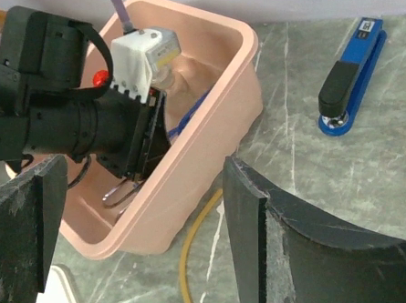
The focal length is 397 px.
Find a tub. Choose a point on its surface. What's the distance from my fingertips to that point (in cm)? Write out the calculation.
Where the fingertips would meet: at (143, 166), depth ≈ 14.9 cm
Tub: at (193, 165), depth ≈ 43.5 cm
Ahead = object depth - fingertip depth = 43.5 - 14.9 = 28.6 cm
Right of the fingertips ≈ 4.3 cm
Down from the fingertips ≈ 3.4 cm
Total distance = √(ahead² + right² + down²) = √(28.6² + 4.3² + 3.4²) = 29.1 cm
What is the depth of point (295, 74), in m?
0.530
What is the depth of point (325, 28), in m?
0.541
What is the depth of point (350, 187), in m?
0.434
